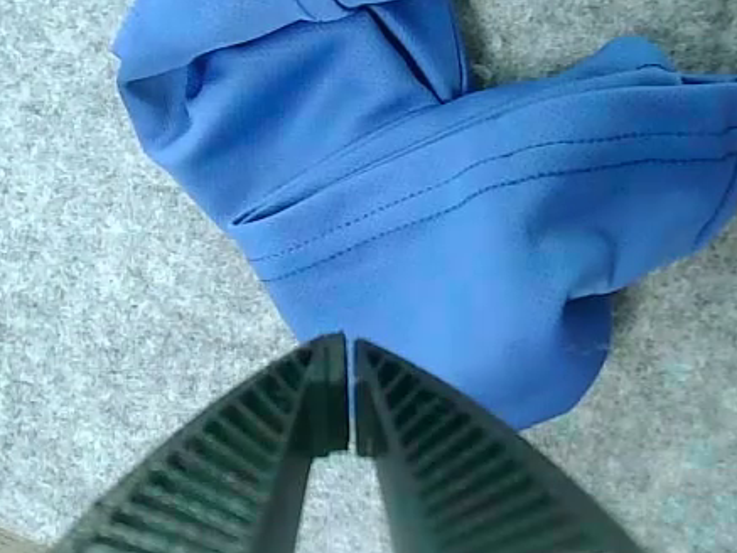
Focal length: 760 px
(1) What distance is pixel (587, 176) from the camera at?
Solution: 174 millimeters.
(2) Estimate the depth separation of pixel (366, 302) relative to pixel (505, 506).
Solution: 118 millimeters.
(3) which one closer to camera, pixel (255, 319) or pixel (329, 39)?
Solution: Pixel (329, 39).
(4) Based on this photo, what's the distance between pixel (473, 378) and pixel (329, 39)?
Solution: 94 millimeters.
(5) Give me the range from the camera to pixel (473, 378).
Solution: 192 millimeters.
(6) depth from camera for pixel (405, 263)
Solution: 201 millimeters.
